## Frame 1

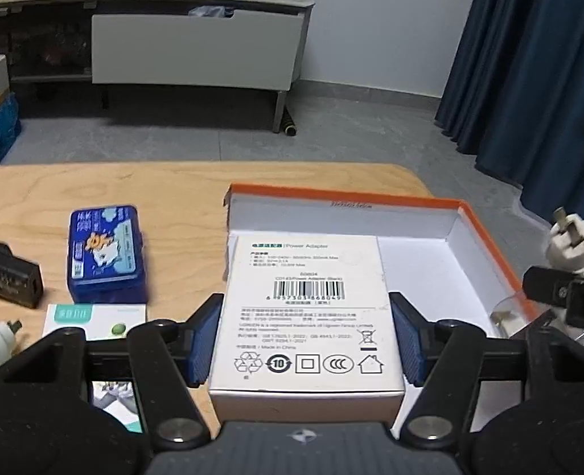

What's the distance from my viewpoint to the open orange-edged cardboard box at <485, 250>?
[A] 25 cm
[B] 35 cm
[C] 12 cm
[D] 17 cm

B

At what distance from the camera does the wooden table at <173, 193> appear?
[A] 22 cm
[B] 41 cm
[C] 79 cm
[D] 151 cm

B

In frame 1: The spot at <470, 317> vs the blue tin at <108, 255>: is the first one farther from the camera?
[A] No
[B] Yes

B

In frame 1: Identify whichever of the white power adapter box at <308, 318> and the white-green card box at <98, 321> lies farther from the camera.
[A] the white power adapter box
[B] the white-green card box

B

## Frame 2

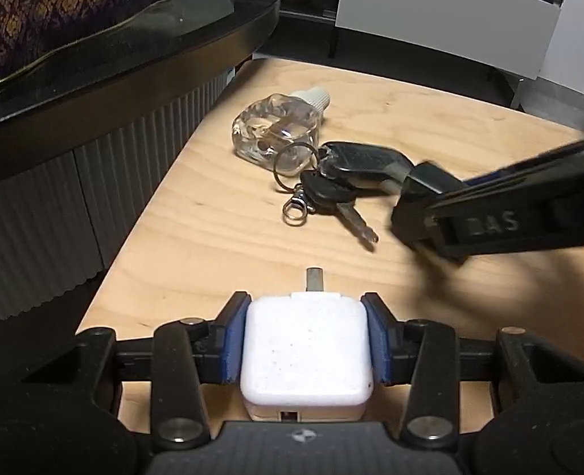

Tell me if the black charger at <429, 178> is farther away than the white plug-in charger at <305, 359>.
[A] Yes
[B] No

A

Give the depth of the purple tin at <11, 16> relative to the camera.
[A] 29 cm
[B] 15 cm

B

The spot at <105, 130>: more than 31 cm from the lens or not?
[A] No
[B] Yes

A

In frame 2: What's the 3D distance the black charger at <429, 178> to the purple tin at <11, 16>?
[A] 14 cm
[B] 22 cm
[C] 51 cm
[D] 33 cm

B

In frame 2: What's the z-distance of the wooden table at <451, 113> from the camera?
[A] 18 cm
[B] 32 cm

B

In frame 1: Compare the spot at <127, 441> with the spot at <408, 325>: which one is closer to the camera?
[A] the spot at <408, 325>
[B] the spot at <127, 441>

B

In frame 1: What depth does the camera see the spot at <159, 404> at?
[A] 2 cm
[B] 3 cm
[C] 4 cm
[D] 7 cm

D

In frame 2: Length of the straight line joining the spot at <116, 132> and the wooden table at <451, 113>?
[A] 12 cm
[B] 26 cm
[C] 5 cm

B

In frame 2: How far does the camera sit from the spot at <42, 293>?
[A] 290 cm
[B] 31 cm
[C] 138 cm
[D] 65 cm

B

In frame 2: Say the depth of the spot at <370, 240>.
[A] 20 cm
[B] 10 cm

A

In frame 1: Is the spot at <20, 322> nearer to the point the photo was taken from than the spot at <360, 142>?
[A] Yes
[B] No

A

